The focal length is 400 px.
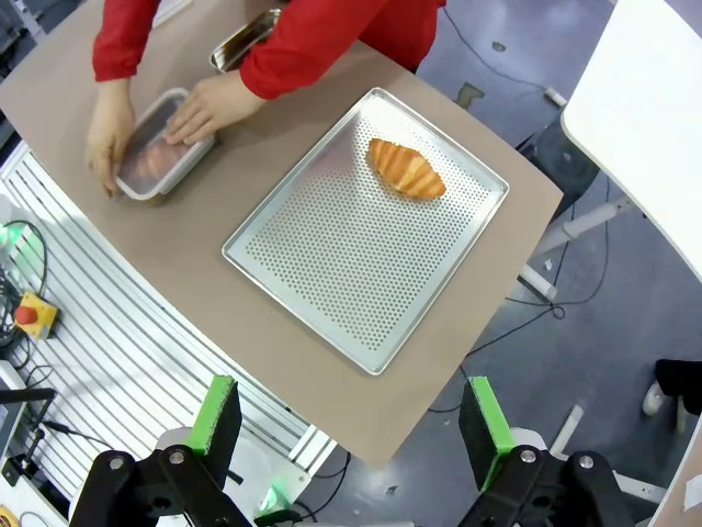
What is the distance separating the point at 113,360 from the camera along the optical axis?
0.673 metres

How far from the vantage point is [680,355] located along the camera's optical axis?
63.71 inches

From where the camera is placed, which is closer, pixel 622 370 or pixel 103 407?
pixel 103 407

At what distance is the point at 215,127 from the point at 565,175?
1181 mm

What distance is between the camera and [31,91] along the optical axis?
2.029ft

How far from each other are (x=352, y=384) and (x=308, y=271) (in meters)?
0.184

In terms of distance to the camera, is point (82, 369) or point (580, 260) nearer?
point (82, 369)

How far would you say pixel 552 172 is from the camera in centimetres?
122.9

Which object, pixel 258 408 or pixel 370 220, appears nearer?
pixel 370 220

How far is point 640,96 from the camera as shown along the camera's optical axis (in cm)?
78.9

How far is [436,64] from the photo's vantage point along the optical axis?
1.794 m

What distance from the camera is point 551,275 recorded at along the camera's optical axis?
1.616 metres

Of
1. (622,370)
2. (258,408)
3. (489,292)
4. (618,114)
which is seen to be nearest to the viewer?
(489,292)

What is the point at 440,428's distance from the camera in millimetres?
1458

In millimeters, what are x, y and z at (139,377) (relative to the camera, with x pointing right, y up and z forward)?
(-411, -204, 674)

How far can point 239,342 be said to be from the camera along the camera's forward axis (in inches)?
22.61

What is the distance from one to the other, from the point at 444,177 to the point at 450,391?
1.068 metres

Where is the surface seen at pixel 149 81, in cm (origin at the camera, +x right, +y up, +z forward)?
(-39.7, 37.1, 64.6)

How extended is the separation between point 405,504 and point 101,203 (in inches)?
57.59

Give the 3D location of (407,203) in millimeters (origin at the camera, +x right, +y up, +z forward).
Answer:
(90, 111, 644)

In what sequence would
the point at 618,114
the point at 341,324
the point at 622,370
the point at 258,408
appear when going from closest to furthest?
the point at 341,324 < the point at 258,408 < the point at 618,114 < the point at 622,370

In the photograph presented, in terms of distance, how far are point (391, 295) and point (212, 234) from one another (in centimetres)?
29.7

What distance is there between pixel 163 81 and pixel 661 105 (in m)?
1.246
